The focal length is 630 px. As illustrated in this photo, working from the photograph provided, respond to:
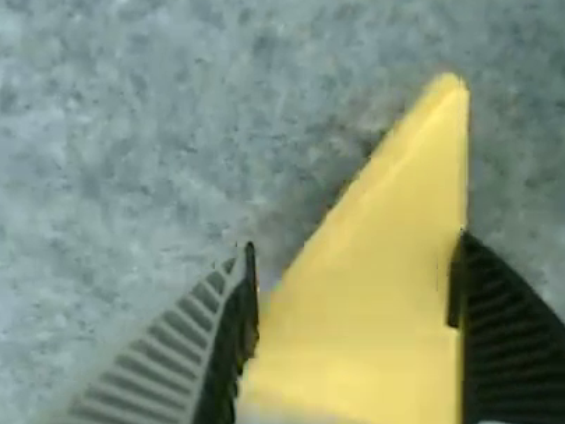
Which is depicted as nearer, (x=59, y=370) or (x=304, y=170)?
(x=304, y=170)

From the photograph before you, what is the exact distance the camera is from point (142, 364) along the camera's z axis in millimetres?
93

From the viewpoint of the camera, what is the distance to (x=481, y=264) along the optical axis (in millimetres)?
108

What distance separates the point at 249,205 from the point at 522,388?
52 millimetres

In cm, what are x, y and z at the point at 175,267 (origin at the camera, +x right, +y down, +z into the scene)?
(-2.0, 1.0, 12.3)

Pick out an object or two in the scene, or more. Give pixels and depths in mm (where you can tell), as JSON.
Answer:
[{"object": "fuzzy grey bench", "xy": [88, 13], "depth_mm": 92}, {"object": "smooth yellow triangle", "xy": [362, 335]}]

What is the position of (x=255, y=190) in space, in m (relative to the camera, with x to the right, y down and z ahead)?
(-0.005, -0.004, 0.109)

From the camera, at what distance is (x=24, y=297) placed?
0.433 ft

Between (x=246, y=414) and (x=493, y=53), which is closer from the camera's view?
(x=493, y=53)

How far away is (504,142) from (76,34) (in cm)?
6.7

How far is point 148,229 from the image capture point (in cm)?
11.7

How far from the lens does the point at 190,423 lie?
0.269ft

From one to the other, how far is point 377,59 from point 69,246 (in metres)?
0.07

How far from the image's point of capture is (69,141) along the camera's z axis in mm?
106

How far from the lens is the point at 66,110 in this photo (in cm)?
10.3

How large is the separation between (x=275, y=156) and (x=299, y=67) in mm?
17

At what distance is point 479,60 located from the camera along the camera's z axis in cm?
8.9
